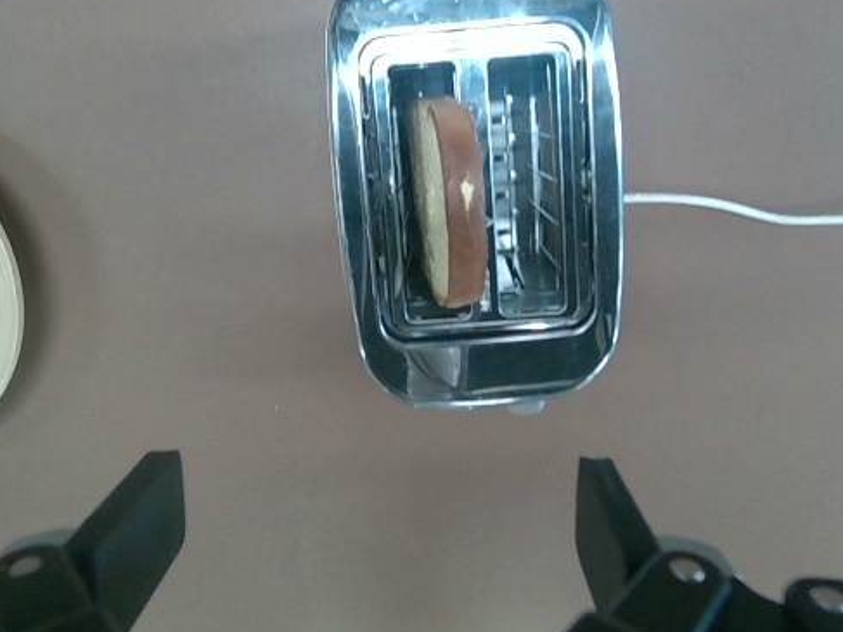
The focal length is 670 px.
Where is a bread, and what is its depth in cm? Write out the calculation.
Pixel: (449, 182)
Edge pixels: (441, 97), (458, 304)
Span in the image = √((458 - 441)² + (304 - 97)²) = 208 px
True span ≈ 10.1 cm
Distance from the camera = focal length × true span / span in the image = 670 × 10.1 / 208 = 32.5 cm
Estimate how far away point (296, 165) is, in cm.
53.8
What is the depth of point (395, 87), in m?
0.357
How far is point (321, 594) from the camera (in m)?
0.604
